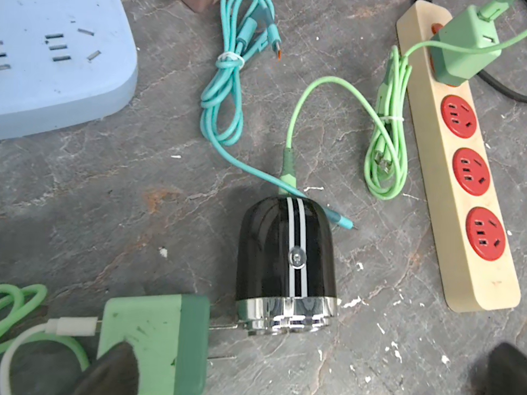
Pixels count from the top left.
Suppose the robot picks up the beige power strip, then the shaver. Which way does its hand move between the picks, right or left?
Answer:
left
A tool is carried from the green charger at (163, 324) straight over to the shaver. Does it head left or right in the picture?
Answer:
right
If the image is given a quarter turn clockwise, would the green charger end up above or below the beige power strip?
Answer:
above
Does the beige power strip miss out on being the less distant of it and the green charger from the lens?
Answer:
yes
